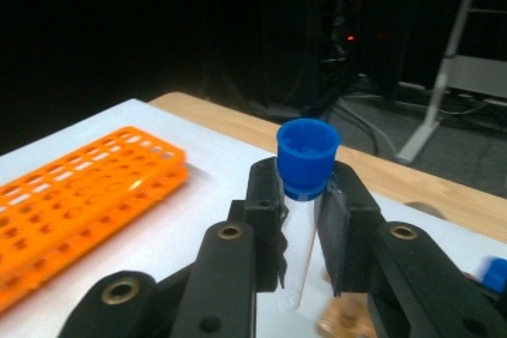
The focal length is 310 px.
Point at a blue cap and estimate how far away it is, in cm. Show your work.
Position in the image: (307, 137)
Opposite edges: (278, 159), (334, 159)
Size in the image = 334 - 278 = 56 px
Actual size ≈ 1.3 cm
Distance = focal length · actual size / size in the image = 310 · 1.3 / 56 = 7.2 cm
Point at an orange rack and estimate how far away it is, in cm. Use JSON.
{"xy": [41, 220], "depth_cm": 29.3}
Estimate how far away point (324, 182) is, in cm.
7.6
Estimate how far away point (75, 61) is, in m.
1.08
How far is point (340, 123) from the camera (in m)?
1.74
